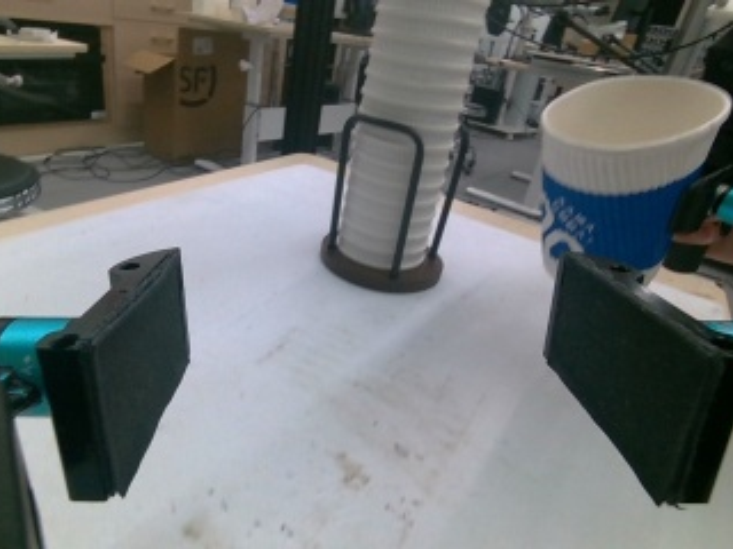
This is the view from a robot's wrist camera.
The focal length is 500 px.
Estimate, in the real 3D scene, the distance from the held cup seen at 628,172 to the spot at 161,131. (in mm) about 2655 mm
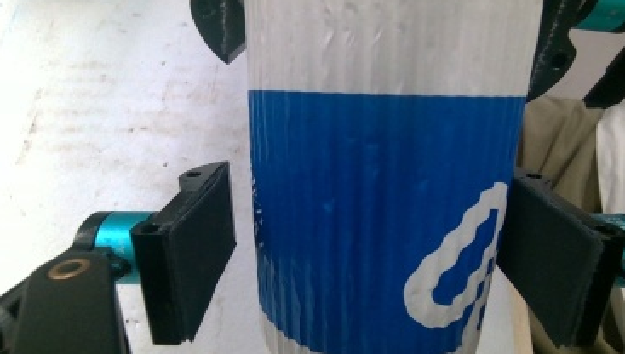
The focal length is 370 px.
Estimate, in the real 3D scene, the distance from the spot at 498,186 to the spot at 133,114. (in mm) about 208 mm
